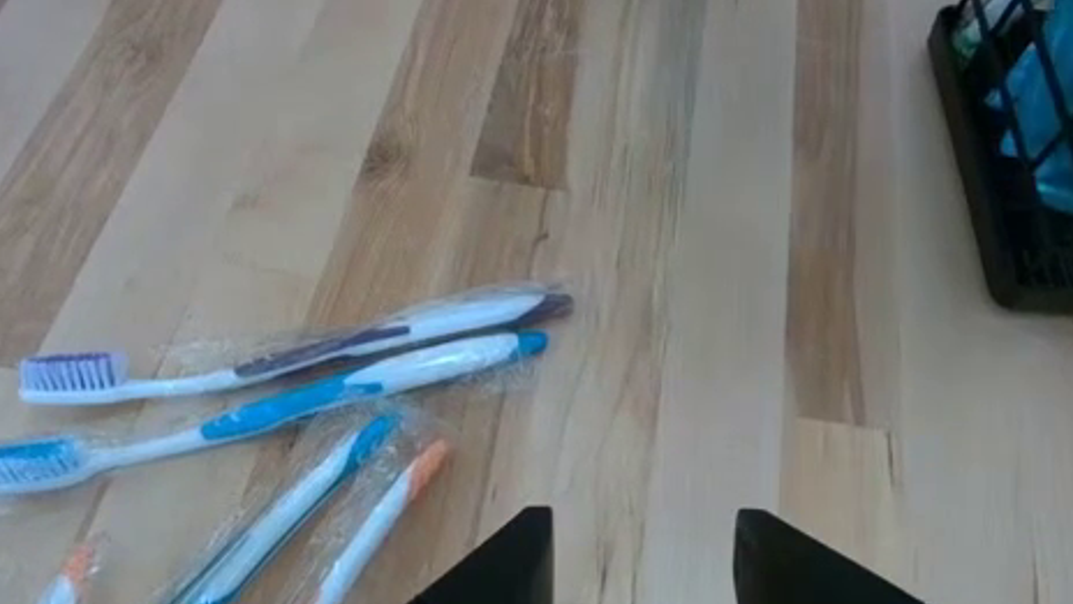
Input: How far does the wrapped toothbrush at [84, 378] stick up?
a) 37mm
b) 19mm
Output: b
